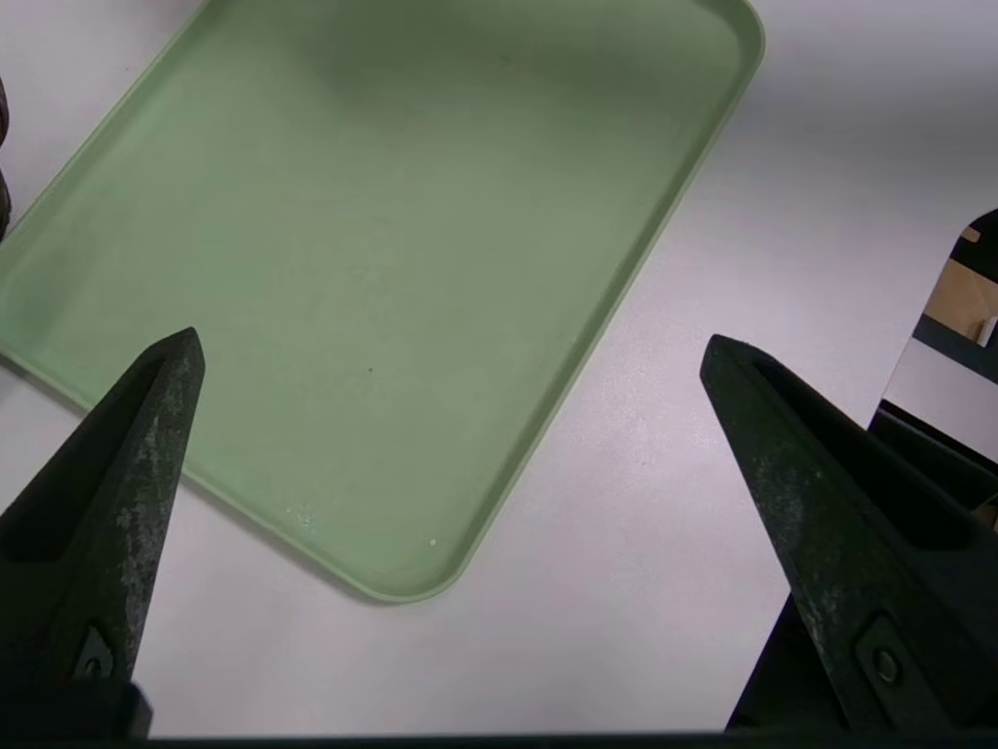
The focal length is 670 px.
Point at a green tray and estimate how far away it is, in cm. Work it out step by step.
Location: (369, 190)
Edge pixels: (154, 62), (603, 327)
Size in pixels = √((603 − 154)² + (327 − 62)²) = 521 px
Physical size ≈ 27.2 cm
Distance = focal length × physical size ÷ size in pixels = 670 × 27.2 ÷ 521 = 35.0 cm
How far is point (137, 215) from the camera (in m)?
0.340
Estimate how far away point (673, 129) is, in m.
0.365
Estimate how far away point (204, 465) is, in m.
0.315
